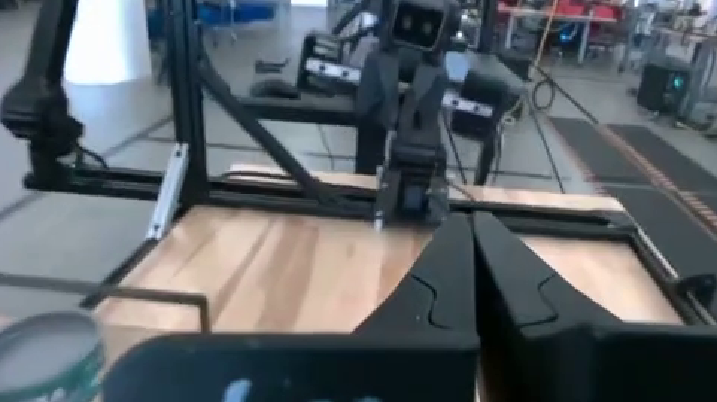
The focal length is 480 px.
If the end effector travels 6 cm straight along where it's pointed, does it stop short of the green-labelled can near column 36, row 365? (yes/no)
Yes.
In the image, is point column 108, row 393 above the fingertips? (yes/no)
No.
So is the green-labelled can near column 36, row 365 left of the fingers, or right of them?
left
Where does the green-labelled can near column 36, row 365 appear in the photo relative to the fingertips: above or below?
Below.
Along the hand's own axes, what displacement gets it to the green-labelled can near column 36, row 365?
23.4 cm to the left, then 15.9 cm down, then 12.2 cm forward.
